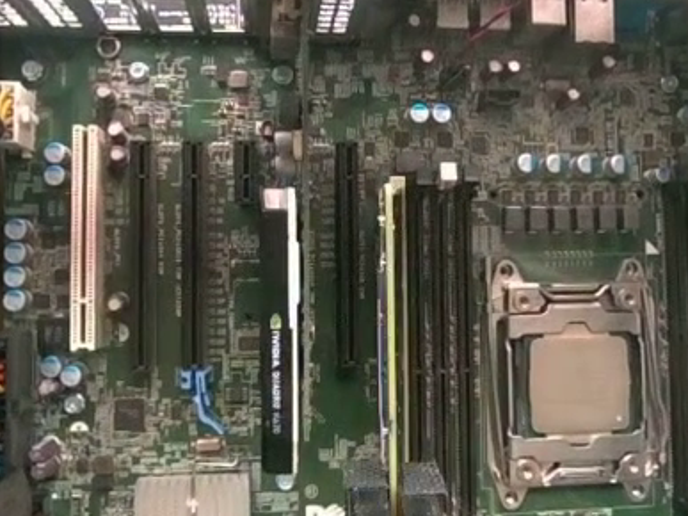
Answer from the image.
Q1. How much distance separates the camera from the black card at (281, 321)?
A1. Roughly 0.218 metres.

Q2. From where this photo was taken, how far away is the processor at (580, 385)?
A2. 0.294 metres.

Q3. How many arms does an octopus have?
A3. An octopus has eight arms.

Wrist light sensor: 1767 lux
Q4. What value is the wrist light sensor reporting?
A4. The wrist light sensor is reporting 1767 lux.

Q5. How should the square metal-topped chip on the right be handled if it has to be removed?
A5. Release the metal frame around it first, then lift the chip straight up by its edges.

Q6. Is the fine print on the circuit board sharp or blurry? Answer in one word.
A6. Blurry

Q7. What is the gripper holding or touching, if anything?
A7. Nothing that can be clearly seen

